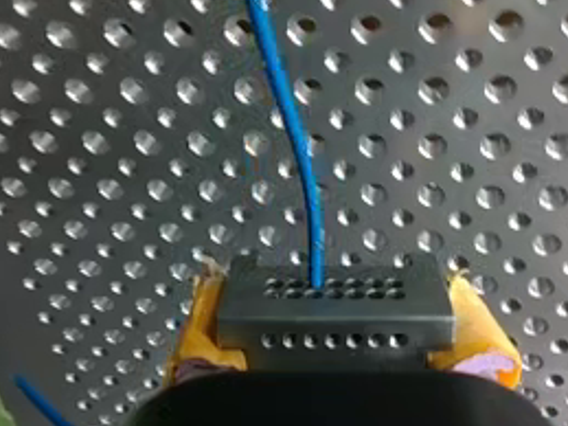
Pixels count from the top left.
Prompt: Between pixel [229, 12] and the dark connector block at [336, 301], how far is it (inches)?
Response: Close to 4.8 in.

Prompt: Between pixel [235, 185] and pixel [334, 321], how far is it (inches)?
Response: Close to 5.4 in.

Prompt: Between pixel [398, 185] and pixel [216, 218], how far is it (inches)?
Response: Close to 2.8 in.

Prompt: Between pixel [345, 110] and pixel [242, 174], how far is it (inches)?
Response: Close to 1.8 in.

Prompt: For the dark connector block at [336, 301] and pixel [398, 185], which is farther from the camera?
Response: The more distant is pixel [398, 185].

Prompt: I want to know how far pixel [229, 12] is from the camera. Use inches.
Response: Pixel [229, 12] sits about 8.1 in away.

